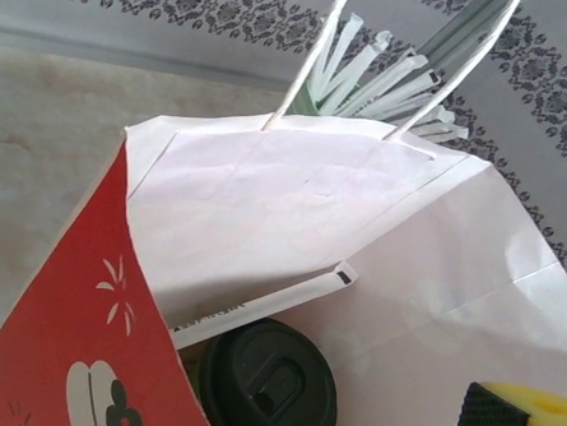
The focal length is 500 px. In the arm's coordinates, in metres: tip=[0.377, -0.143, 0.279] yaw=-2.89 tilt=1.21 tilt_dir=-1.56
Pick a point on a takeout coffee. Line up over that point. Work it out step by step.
Takeout coffee: at (268, 393)
Spot straight below the gripper: (191, 416)
Offset right in the picture ≈ 0.122 m
Offset up in the picture ≈ 0.069 m
Picture right, in the arm's axes = (cos(yaw), sin(yaw)) = (cos(-2.89), sin(-2.89)) = (-0.969, -0.249)
Picture up, in the arm's axes = (-sin(yaw), cos(yaw)) = (0.249, -0.969)
Move = offset right * picture right + offset up * picture up = 0.122 * (-0.969, -0.249) + 0.069 * (0.249, -0.969) = (-0.101, -0.097) m
Goal = tip + move = (0.377, -0.143) + (-0.101, -0.097) = (0.276, -0.240) m
Length of the move = sqrt((-0.101)^2 + (-0.097)^2) = 0.140 m
Already lined up (within 0.02 m)? 0.140 >= 0.02, so no
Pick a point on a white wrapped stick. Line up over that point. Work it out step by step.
White wrapped stick: at (258, 304)
Spot straight below the gripper: (191, 416)
Offset right in the picture ≈ 0.114 m
Offset up in the picture ≈ 0.121 m
Picture right, in the arm's axes = (cos(yaw), sin(yaw)) = (cos(-2.89), sin(-2.89)) = (-0.969, -0.249)
Picture up, in the arm's axes = (-sin(yaw), cos(yaw)) = (0.249, -0.969)
Move = offset right * picture right + offset up * picture up = 0.114 * (-0.969, -0.249) + 0.121 * (0.249, -0.969) = (-0.080, -0.146) m
Goal = tip + move = (0.377, -0.143) + (-0.080, -0.146) = (0.297, -0.289) m
Length of the move = sqrt((-0.080)^2 + (-0.146)^2) = 0.166 m
Already lined up (within 0.02 m)? 0.166 >= 0.02, so no
